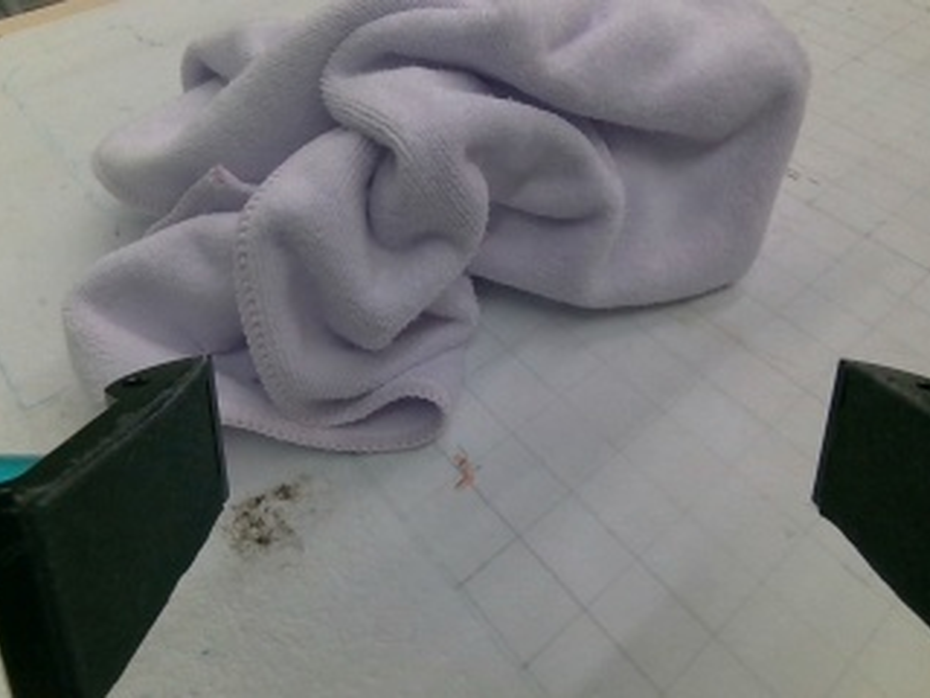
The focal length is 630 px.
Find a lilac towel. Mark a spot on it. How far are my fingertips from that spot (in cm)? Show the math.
Where the fingertips would meet: at (510, 391), depth ≈ 11.4 cm
Lilac towel: at (402, 146), depth ≈ 14.7 cm
Ahead = object depth − fingertip depth = 14.7 − 11.4 = 3.3 cm
Right of the fingertips ≈ -2.2 cm
Down from the fingertips ≈ -5.5 cm
Straight-line distance = √(ahead² + right² + down²) = √(3.3² + (-2.2)² + (-5.5)²) = 6.8 cm
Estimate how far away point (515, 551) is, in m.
0.163
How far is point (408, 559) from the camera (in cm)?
16.1
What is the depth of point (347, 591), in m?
0.157
